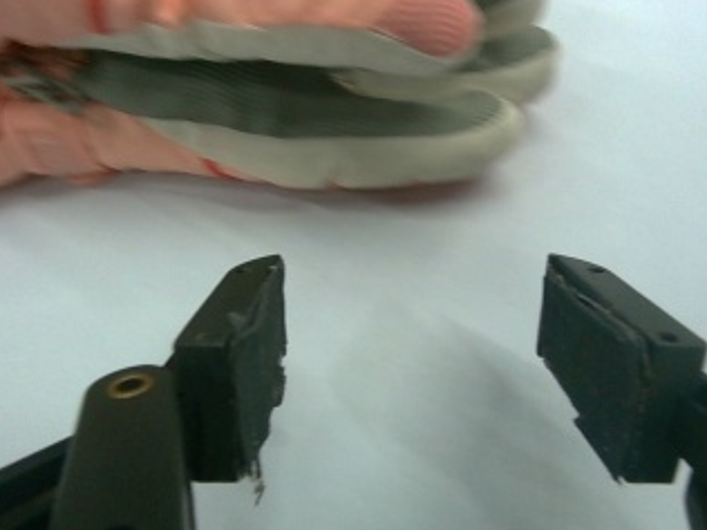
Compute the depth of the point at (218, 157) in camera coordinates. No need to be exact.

Around 14 cm.

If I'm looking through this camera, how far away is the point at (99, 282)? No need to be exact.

Around 15 cm.

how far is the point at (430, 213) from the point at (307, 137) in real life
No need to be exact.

Around 5 cm.

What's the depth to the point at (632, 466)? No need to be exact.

Around 7 cm.

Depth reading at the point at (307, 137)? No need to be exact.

Around 13 cm.

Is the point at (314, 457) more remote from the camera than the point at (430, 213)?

Nope.

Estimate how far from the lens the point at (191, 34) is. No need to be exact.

Around 11 cm.

